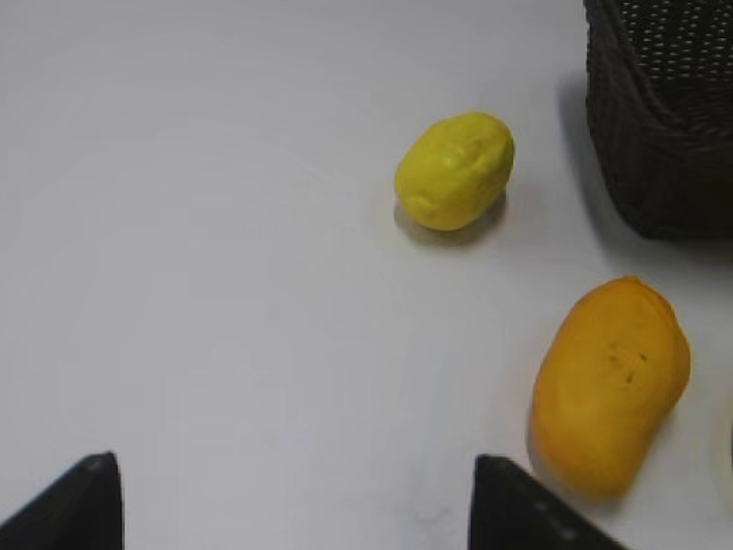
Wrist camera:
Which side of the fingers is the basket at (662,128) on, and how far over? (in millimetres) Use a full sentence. With respect to the gripper tips, the lateral displacement of the basket at (662,128) is 195 millimetres to the right.
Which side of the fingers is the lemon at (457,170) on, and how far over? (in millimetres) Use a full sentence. With respect to the gripper tips, the lateral displacement of the lemon at (457,170) is 98 millimetres to the right.
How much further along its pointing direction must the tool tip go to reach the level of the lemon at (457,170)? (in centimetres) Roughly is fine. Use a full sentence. The along-axis distance from the fingertips to the lemon at (457,170) works out to 31 centimetres.
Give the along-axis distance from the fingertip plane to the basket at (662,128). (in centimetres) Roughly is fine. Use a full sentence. To be level with the basket at (662,128), the gripper must still advance 28 centimetres.
